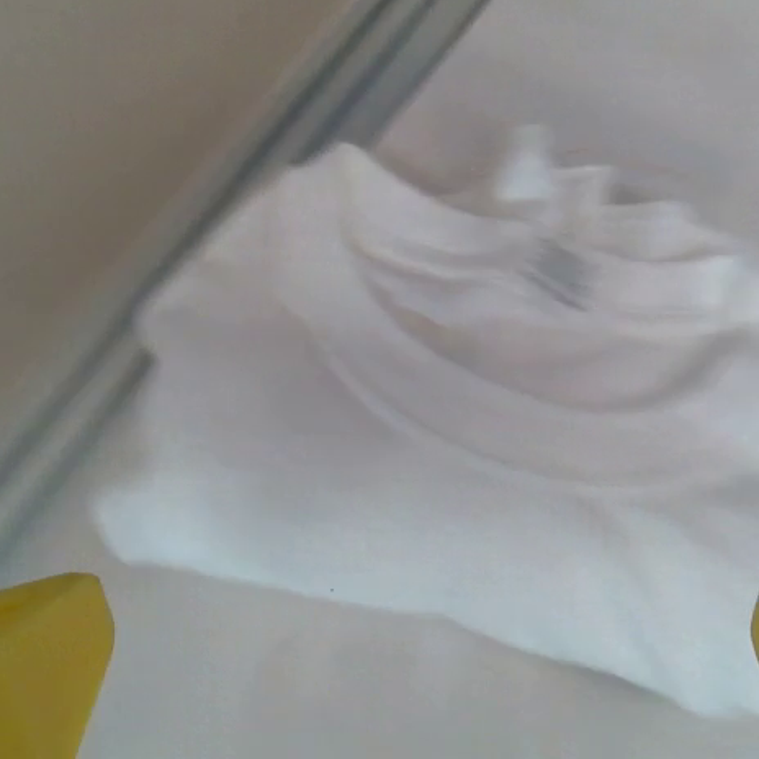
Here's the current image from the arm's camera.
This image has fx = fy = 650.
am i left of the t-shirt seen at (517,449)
yes
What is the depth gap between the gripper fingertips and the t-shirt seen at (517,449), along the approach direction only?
about 9.5cm
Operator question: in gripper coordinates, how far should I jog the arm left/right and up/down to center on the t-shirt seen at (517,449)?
right: 2.7cm; down: 3.5cm
